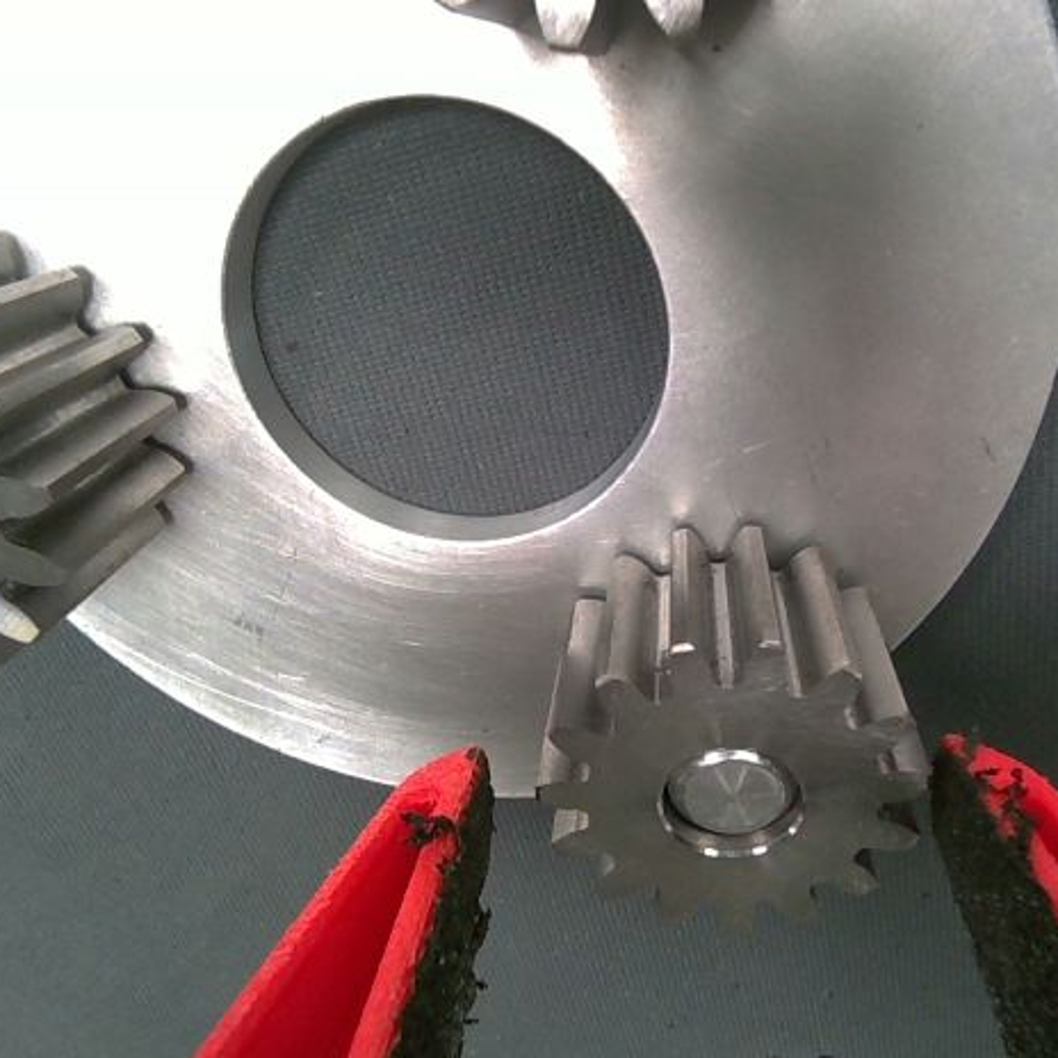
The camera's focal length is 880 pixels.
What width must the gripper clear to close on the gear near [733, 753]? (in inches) I'd put it at 1.4 inches.
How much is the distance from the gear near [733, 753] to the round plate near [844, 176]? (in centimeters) ~6.0 centimeters
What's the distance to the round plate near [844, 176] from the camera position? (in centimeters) The depth is 8.9 centimeters.
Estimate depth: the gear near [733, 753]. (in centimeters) Estimated at 8.8 centimeters.
